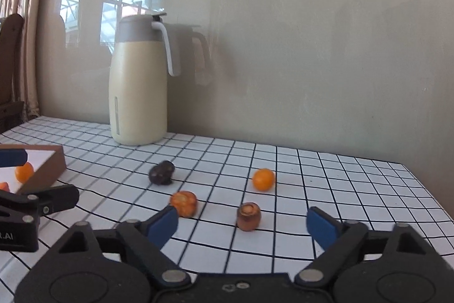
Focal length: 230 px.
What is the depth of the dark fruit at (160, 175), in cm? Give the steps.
Real size: about 3.8 cm
Endpoints: (158, 185), (164, 160)
Apparent size = sqrt((164 - 158)^2 + (185 - 160)^2) = 26 px
Distance from the camera = focal length * real size / apparent size = 230 * 3.8 / 26 = 33.6 cm
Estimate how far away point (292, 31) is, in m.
0.45
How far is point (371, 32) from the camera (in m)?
0.42
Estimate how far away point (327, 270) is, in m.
0.06
